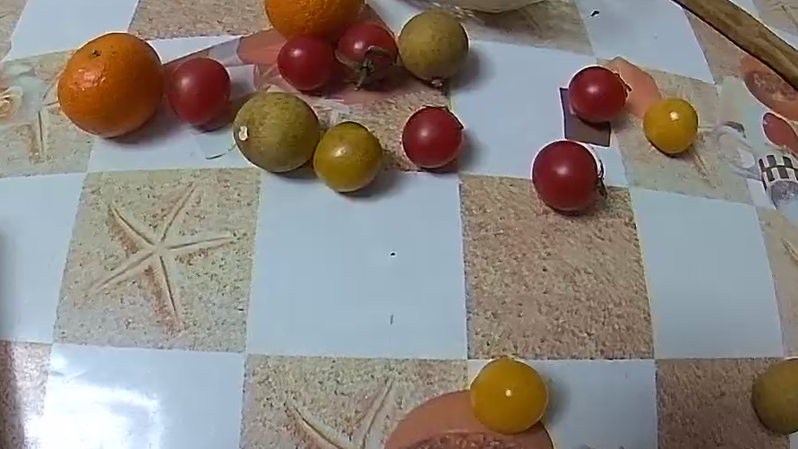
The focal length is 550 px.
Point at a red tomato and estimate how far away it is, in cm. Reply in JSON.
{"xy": [431, 136], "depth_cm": 16.9}
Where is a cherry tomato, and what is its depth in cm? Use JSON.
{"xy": [565, 168], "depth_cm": 16.0}
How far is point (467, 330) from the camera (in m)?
0.16
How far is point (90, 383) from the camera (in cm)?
16.0
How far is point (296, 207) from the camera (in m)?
0.18
